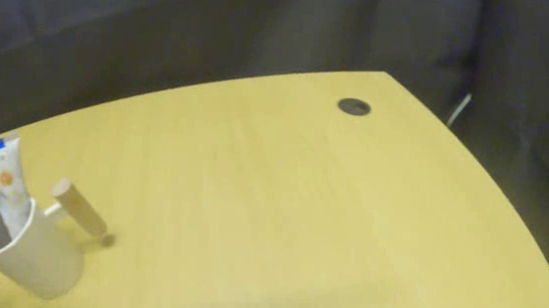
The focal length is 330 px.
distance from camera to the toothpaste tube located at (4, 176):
204 mm
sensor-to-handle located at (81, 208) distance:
241 mm
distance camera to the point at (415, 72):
666 mm
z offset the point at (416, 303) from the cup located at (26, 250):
52 mm
